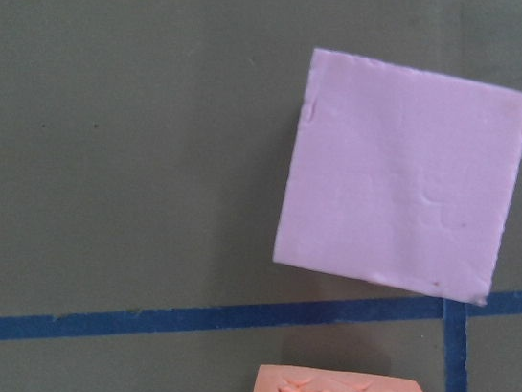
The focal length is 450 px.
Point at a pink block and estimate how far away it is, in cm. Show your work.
Location: (407, 153)
Opposite edges: (293, 154), (510, 200)
Size in pixels = √((510 − 293)² + (200 − 154)²) = 222 px
Real size ≈ 6.1 cm
Distance = focal length × real size / size in pixels = 450 × 6.1 / 222 = 12.4 cm
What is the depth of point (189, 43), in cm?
17.6
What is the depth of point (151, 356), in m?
0.186
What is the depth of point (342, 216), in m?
0.124
